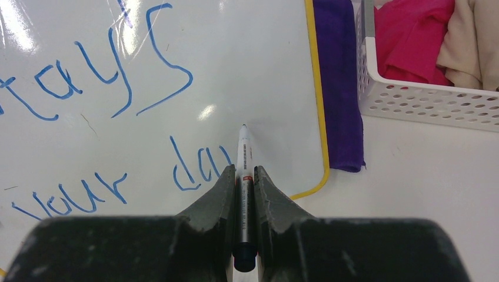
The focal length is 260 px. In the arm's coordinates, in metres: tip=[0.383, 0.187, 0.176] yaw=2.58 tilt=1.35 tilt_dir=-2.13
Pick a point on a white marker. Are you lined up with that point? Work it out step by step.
White marker: at (243, 176)
Where the gripper would land if lowered vertically: (245, 170)
Offset right in the image ≈ 0.000 m
Offset up in the image ≈ -0.009 m
Image right, in the arm's axes = (cos(yaw), sin(yaw)) = (cos(2.58), sin(2.58)) = (-0.846, 0.533)
Image up, in the arm's axes = (-sin(yaw), cos(yaw)) = (-0.533, -0.846)
Move = offset right × image right + offset up × image up = 0.000 × (-0.846, 0.533) + (-0.009) × (-0.533, -0.846) = (0.005, 0.008) m
New position = tip + move = (0.383, 0.187) + (0.005, 0.008) = (0.388, 0.195) m
Length of the move = √(0.005² + 0.008²) = 0.009 m
Lined up (within 0.02 m)? 0.009 < 0.02, so yes
